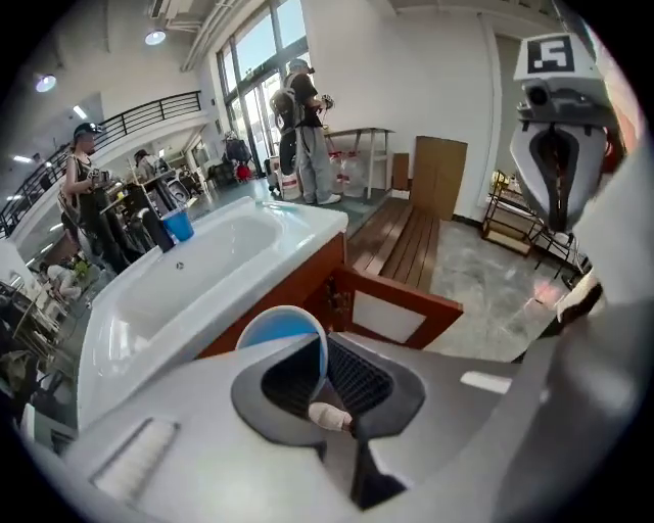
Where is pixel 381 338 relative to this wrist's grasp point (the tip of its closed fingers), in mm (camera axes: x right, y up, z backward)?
(173, -200, -325)

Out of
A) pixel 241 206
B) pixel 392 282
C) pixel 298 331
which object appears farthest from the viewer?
pixel 241 206

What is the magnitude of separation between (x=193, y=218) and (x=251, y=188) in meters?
1.308

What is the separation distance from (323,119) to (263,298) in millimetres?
2662

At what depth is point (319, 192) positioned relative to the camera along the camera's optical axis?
1.610 meters

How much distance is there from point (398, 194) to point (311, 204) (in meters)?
1.203

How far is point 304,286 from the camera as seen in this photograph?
0.841 feet

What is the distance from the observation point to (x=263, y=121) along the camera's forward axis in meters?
2.783

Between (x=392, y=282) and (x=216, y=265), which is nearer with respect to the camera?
(x=392, y=282)

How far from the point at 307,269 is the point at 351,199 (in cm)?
164.6

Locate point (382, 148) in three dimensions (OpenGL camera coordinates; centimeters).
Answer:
(68.3, 127.1, -151.2)

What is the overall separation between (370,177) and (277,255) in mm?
1641

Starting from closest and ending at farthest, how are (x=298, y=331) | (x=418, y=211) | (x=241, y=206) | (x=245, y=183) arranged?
1. (x=298, y=331)
2. (x=241, y=206)
3. (x=418, y=211)
4. (x=245, y=183)

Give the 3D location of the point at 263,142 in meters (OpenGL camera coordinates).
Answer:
(-1.495, 2.848, -3.141)

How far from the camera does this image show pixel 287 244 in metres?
0.236

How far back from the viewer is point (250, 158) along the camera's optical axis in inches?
138.59

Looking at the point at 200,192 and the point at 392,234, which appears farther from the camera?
the point at 200,192

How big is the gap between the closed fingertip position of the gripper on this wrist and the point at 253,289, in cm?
11.6

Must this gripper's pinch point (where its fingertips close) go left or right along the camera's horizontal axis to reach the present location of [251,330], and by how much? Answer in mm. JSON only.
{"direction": "left", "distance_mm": 67}

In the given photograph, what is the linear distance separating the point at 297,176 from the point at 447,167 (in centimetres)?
184.5

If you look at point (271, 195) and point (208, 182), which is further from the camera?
point (208, 182)

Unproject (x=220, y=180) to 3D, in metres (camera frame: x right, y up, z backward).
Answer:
(-3.182, 2.387, -3.931)

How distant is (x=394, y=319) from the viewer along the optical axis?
0.342 metres

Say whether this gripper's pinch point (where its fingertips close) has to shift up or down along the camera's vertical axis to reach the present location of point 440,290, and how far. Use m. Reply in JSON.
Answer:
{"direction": "down", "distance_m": 0.190}

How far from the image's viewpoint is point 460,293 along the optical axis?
921 millimetres

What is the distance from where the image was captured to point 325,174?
1.472 m

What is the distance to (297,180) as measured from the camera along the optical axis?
1.886m
